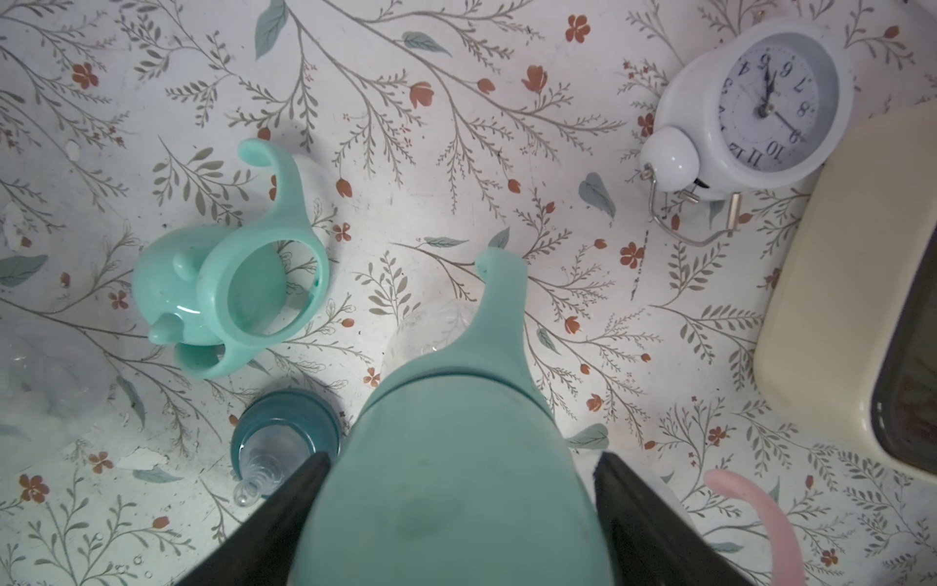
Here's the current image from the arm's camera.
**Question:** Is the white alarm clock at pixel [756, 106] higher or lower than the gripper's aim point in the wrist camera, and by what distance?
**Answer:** up by 9.0 centimeters

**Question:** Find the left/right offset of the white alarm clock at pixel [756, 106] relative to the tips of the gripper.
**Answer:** right by 16.4 centimeters

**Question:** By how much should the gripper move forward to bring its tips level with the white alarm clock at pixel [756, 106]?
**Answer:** approx. 14.7 centimeters

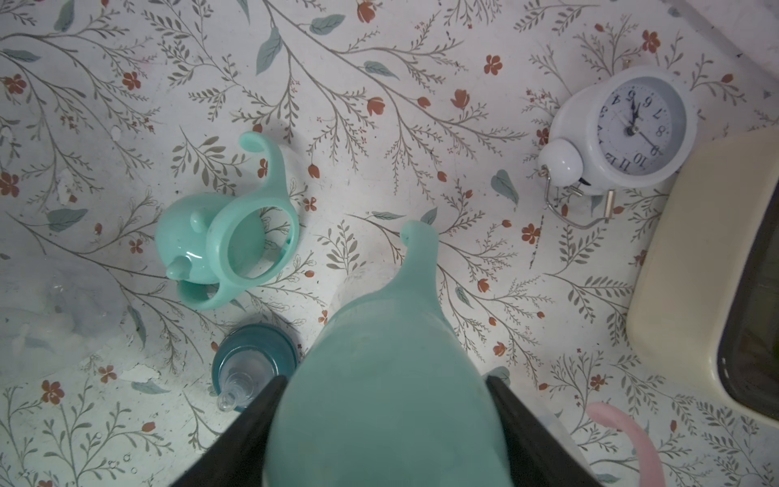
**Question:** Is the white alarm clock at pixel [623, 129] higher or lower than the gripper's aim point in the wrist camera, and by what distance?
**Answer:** up by 6.5 centimeters

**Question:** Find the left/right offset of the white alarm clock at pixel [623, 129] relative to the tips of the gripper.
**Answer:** right by 17.7 centimeters

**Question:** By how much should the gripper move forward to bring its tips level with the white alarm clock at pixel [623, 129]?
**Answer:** approx. 15.7 centimeters

